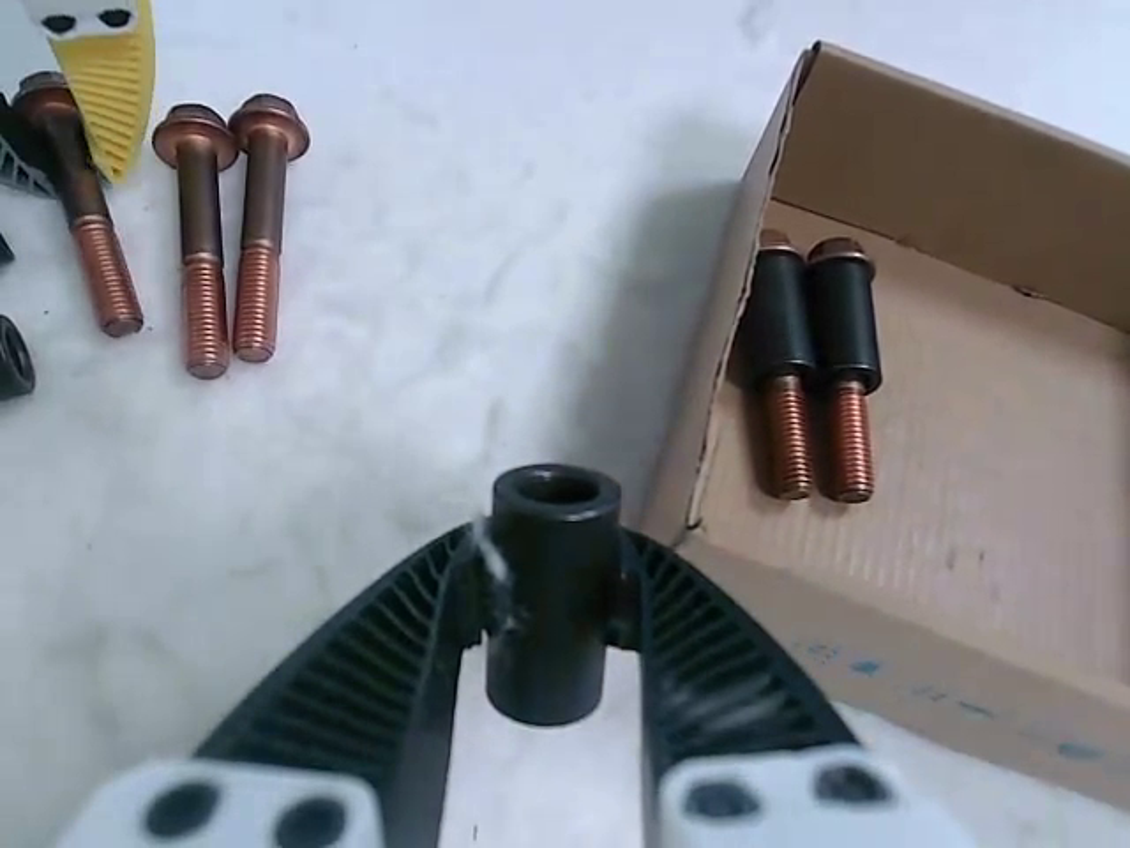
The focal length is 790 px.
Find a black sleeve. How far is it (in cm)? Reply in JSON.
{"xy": [553, 610], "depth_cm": 11.9}
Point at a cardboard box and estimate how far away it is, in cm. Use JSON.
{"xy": [989, 529], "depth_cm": 21.4}
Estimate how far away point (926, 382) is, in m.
0.232
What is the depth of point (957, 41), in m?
0.317
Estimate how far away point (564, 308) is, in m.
0.222
